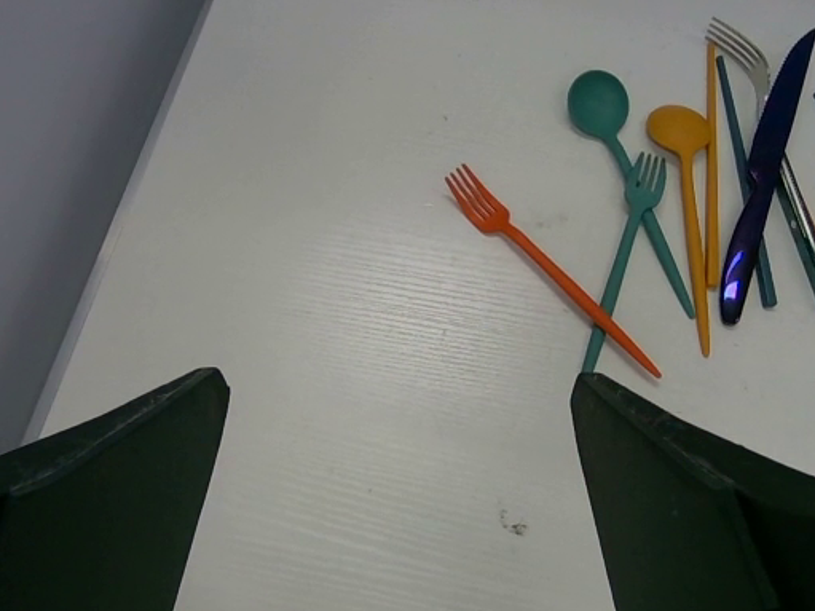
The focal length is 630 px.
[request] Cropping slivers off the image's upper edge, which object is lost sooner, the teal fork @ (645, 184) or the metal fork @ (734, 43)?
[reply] the metal fork
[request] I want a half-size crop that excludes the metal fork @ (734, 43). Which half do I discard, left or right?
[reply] right
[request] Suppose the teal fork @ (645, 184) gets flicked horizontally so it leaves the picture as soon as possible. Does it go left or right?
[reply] right
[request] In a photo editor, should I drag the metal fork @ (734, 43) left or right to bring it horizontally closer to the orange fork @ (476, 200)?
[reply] left
